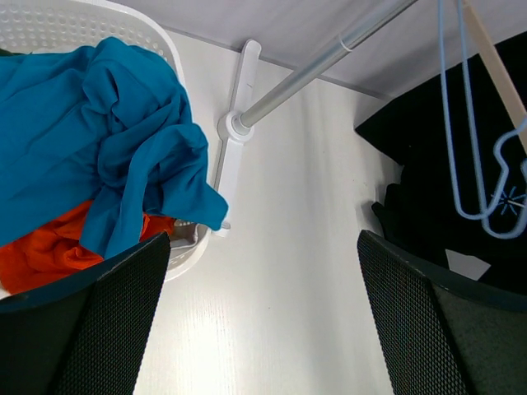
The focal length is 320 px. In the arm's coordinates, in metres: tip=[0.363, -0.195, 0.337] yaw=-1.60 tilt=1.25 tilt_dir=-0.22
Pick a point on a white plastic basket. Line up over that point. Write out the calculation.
White plastic basket: pixel (49, 21)
Where the gripper would land: (144, 277)
Gap right in the picture: about -0.149 m
Gap up in the picture: about 0.289 m
Picture right, in the arm's axes = (cos(yaw), sin(yaw)) = (cos(-1.60), sin(-1.60)) = (-0.029, -1.000)
Picture up, in the arm's axes = (-sin(yaw), cos(yaw)) = (1.000, -0.029)
Move = gap right * picture right + gap up * picture up = -0.149 * (-0.029, -1.000) + 0.289 * (1.000, -0.029) = (0.293, 0.141) m
Goal = tip + move = (0.363, -0.195) + (0.293, 0.141) = (0.656, -0.054) m
Length of the move = sqrt(0.293^2 + 0.141^2) = 0.325 m
Lined up already (within 0.02 m)? 0.325 >= 0.02, so no
